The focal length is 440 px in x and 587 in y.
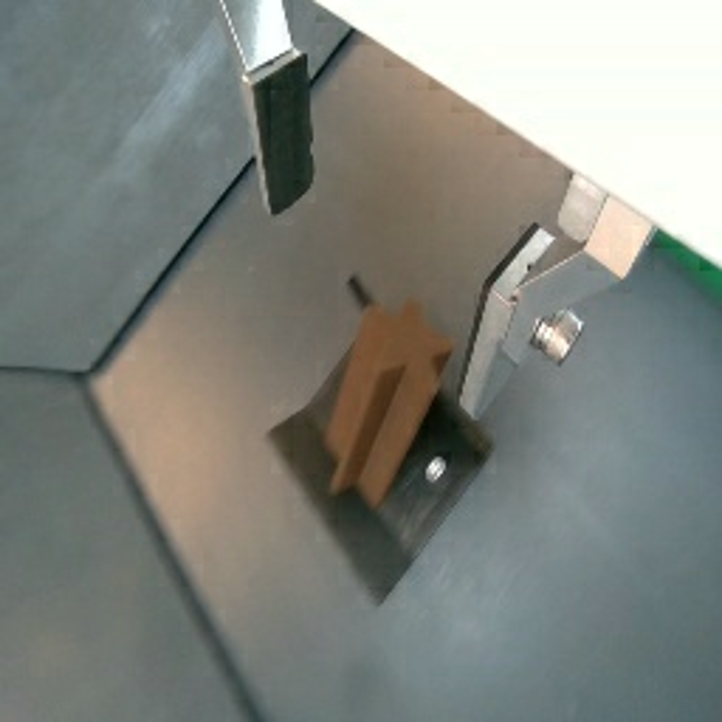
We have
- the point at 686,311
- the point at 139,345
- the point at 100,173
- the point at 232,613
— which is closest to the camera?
the point at 686,311

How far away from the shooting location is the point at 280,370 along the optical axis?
37.0 centimetres

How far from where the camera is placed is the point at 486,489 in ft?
1.038

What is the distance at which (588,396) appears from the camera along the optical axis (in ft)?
1.018

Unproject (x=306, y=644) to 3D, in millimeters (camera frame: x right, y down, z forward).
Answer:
(-35, 159, 328)

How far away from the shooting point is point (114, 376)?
41.0 cm

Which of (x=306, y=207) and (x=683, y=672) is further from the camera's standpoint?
(x=306, y=207)

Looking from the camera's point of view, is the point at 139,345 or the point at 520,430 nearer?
the point at 520,430

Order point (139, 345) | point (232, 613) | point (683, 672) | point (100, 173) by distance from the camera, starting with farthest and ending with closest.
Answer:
point (139, 345) > point (100, 173) > point (232, 613) > point (683, 672)

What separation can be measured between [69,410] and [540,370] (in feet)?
1.324

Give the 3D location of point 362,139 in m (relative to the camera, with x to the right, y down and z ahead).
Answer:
(0.008, -0.147, 0.389)

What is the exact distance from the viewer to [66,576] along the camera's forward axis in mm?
327

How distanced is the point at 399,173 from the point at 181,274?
8.31 inches

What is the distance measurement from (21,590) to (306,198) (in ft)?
1.032

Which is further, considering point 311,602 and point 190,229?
point 190,229

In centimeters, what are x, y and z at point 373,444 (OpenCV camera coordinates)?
(1.3, 4.0, 27.9)

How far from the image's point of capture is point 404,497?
322mm

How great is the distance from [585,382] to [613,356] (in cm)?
2.4

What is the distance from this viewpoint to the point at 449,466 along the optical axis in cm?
31.8

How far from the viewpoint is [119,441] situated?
397 mm

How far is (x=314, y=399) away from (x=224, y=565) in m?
0.125

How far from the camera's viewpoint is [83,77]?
13.99 inches

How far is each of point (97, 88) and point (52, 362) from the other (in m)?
0.186
